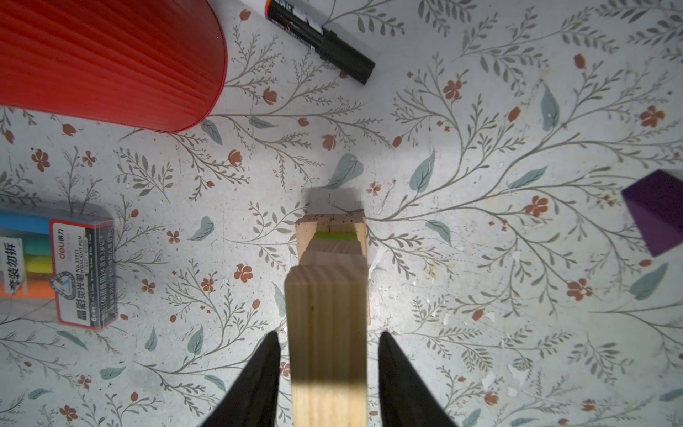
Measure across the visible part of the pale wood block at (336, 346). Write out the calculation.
Actual size ≈ 2.8 cm
Opposite edges: (289, 346), (366, 346)
Size in pixels = 366 − 289 = 77 px
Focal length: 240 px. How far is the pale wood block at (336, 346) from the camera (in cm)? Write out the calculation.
Distance = focal length × actual size / size in pixels = 240 × 2.8 / 77 = 8.7 cm
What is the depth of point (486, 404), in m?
0.218
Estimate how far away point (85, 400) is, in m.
0.252
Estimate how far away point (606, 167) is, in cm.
17.7
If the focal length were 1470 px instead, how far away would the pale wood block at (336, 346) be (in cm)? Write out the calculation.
Distance = focal length × actual size / size in pixels = 1470 × 2.8 / 77 = 53.5 cm
